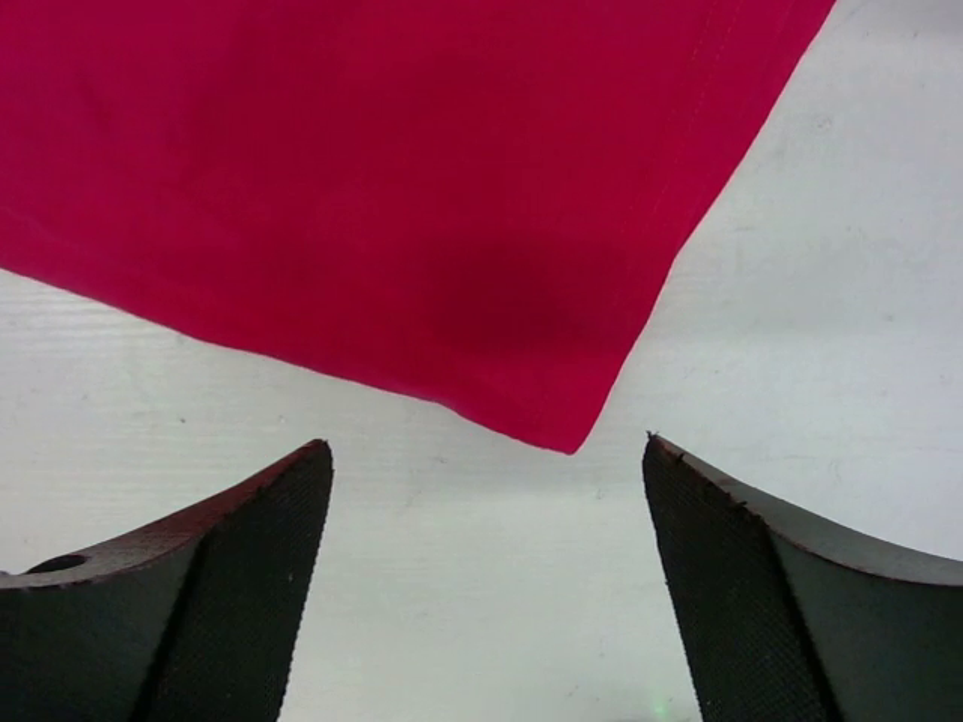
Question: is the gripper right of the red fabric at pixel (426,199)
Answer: yep

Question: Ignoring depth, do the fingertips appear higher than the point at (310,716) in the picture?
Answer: Yep.

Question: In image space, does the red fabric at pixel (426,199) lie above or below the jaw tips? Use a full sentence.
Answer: The red fabric at pixel (426,199) appears above the jaw tips in the photo.

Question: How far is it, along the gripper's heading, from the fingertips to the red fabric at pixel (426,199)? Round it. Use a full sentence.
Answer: Ignoring sideways offset, the red fabric at pixel (426,199) is ahead of the fingertips along the gripper's pointing direction by 7 cm.

